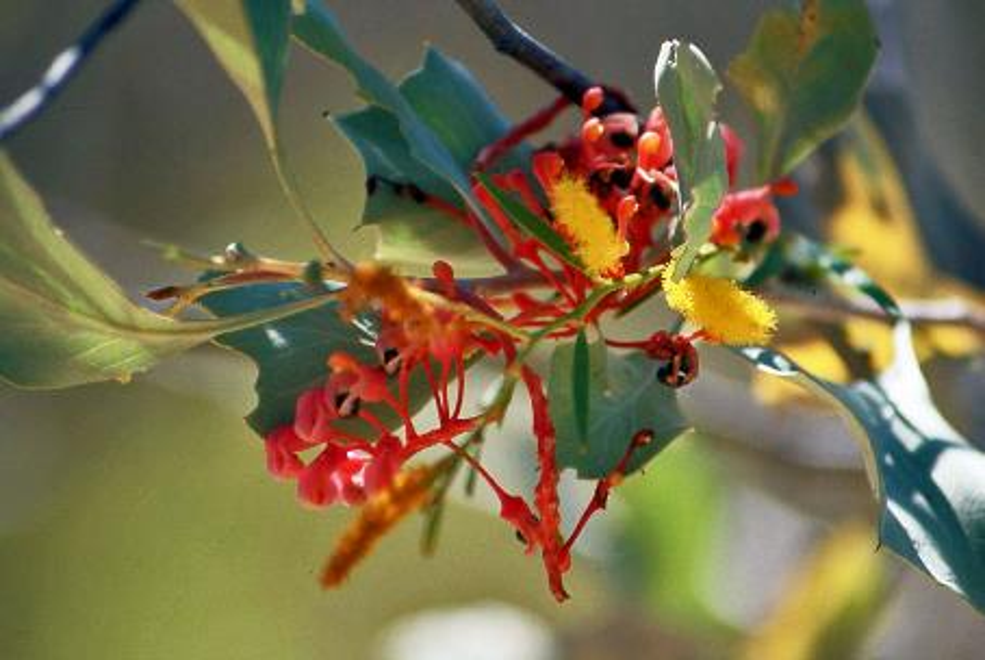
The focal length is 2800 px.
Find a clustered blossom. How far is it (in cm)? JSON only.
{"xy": [510, 320], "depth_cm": 45.9}
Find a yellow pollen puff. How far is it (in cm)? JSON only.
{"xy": [721, 309], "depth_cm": 44.0}
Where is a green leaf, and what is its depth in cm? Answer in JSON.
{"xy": [693, 140], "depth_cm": 43.0}
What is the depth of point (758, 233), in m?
0.500
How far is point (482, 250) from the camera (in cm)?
49.6
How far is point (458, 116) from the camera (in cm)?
50.3
